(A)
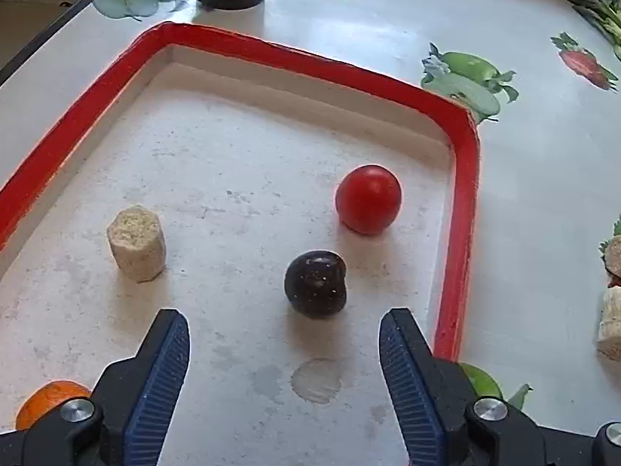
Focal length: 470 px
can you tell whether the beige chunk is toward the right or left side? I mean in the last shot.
left
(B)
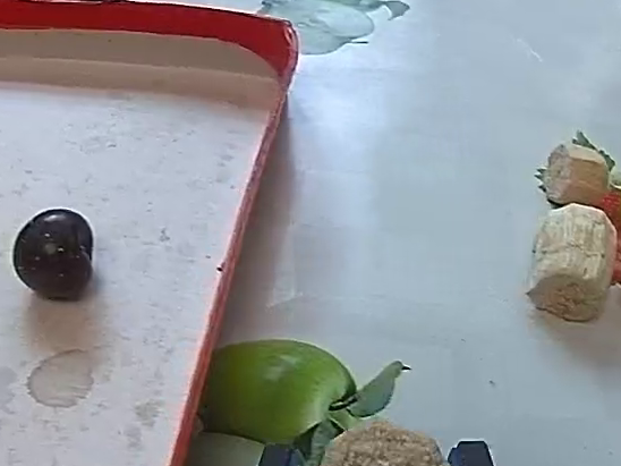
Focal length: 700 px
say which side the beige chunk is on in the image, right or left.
right
